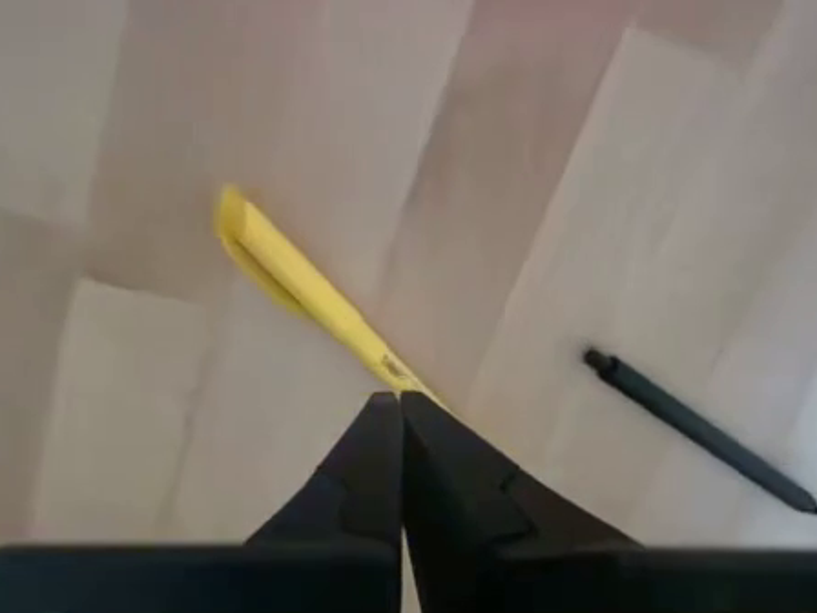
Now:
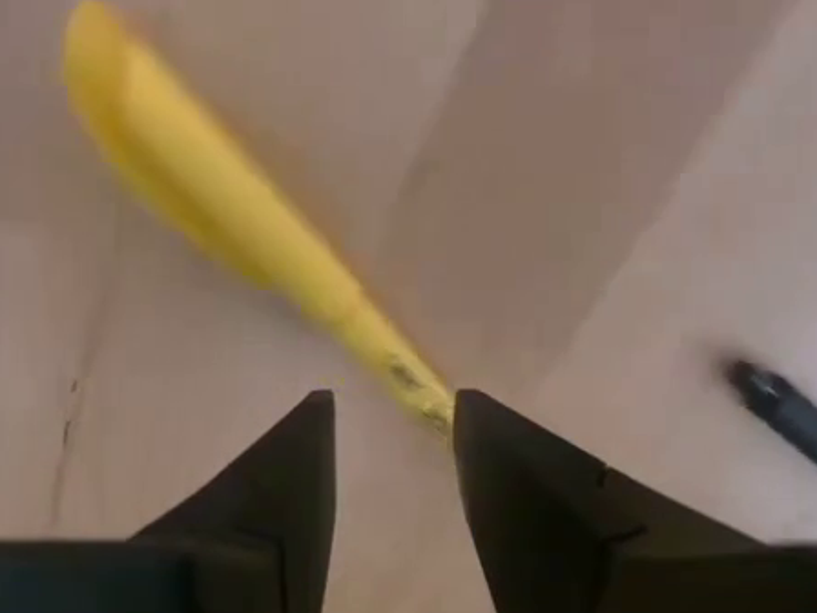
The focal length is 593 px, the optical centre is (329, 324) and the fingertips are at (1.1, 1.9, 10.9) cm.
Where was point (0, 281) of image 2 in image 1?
[161, 328]
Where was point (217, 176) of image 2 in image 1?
[288, 265]
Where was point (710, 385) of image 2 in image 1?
[575, 365]
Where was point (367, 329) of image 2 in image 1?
[370, 342]
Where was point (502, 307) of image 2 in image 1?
[445, 324]
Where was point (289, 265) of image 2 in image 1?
[325, 306]
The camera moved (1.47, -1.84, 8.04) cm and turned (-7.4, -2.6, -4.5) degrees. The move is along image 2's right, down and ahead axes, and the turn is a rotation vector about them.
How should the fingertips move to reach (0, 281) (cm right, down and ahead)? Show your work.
Same point in image 1: (161, 328)
Lens distortion: small
With the camera's turn undone = (161, 328) rotated by (7.4, 2.6, 4.5) degrees = (192, 239)
Parallax in x = 192 − 0 = 192 px
Pixels from centre = 192 − 329 = -137 px
Depth = (focal length × move right − pixels from centre × move ahead) / parallax = (593 × 1.47 − (-137) × 8.04) / 192 = (871.71 − (-1101.48)) / 192 = 1973.19 / 192 = 10.3 cm
Right of the camera = (x − centre x) × depth / focal length = (0 − 329) × 10.3 / 593 = -5.7 cm
Down from the camera = (y − centre y) × depth / focal length = (281 − 324) × 10.3 / 593 = -0.7 cm
Offset = (right, down, depth) − fingertips = (-5.7, -0.7, 10.3) − (1.1, 1.9, 10.9) = (-6.8, -2.6, -0.6) cm
Between the fingers? no
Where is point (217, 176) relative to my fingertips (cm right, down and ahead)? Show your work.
Same point in image 1: (288, 265)
Lens distortion: small
With the camera's turn undone = (288, 265) rotated by (7.4, 2.6, 4.5) degrees = (322, 184)
Parallax in x = 322 − 217 = 105 px
Pixels from centre = 322 − 329 = -7 px
Depth = (focal length × move right − pixels from centre × move ahead) / parallax = (593 × 1.47 − (-7) × 8.04) / 105 = (871.71 − (-56.28)) / 105 = 927.99 / 105 = 8.8 cm
Right of the camera = (x − centre x) × depth / focal length = (217 − 329) × 8.8 / 593 = -1.7 cm
Down from the camera = (y − centre y) × depth / focal length = (176 − 324) × 8.8 / 593 = -2.2 cm
Offset = (right, down, depth) − fingertips = (-1.7, -2.2, 8.8) − (1.1, 1.9, 10.9) = (-2.8, -4.1, -2.1) cm
Between the fingers? no
